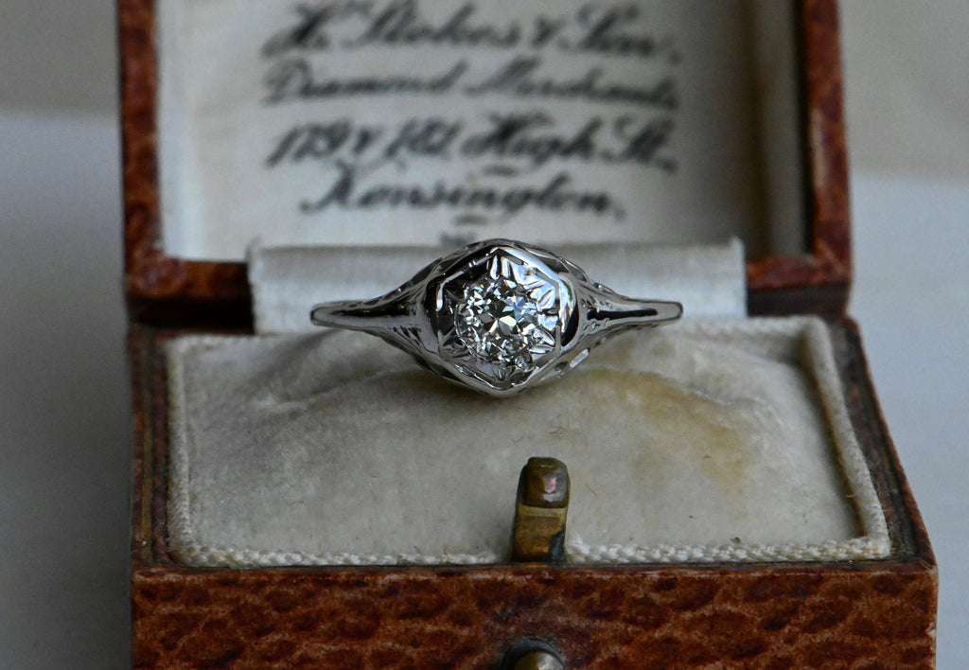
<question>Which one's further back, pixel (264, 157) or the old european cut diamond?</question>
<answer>Pixel (264, 157)</answer>
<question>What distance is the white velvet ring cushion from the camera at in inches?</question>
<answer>4.1 inches</answer>
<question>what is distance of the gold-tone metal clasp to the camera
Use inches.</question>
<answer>3.8 inches</answer>
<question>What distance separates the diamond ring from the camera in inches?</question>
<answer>4.1 inches</answer>
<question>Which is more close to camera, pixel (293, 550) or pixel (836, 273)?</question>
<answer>Pixel (293, 550)</answer>
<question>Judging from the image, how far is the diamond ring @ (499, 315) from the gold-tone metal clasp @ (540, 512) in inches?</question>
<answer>0.5 inches</answer>
